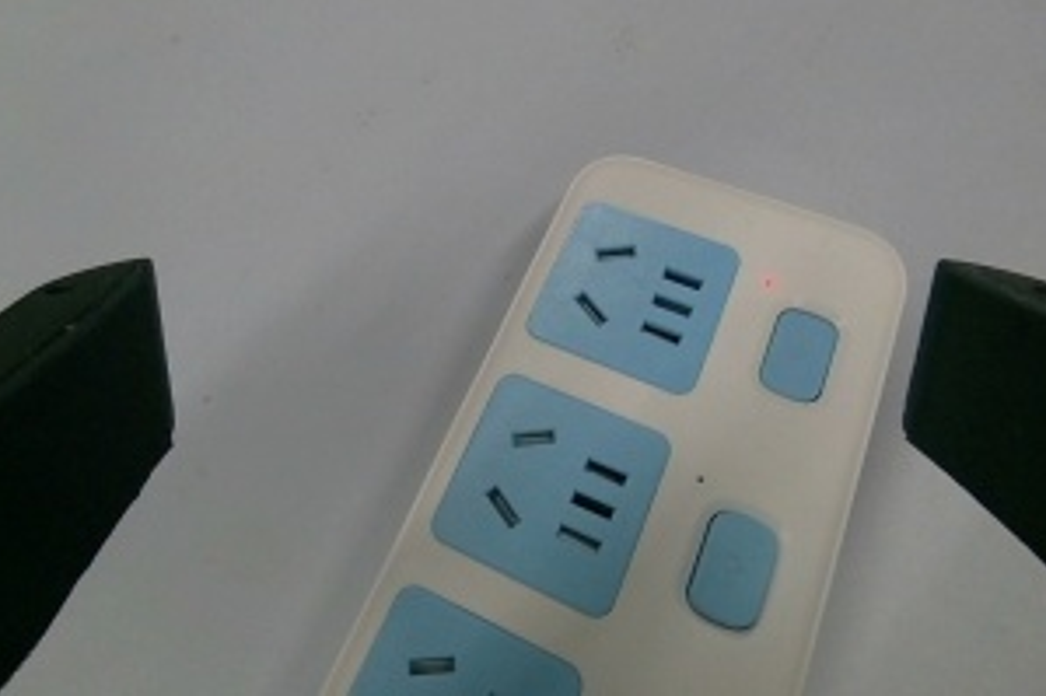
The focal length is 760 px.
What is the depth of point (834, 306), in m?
0.148
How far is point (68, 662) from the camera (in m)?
0.157
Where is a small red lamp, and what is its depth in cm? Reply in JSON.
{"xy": [771, 278], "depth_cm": 15.1}
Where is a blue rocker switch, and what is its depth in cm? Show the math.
Pixel: (799, 358)
Edge pixels: (767, 345), (830, 366)
Size in pixels = √((830 - 767)² + (366 - 345)²) = 66 px
True size ≈ 1.2 cm
Distance from the camera = focal length × true size / size in pixels = 760 × 1.2 / 66 = 13.8 cm
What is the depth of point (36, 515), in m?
0.068
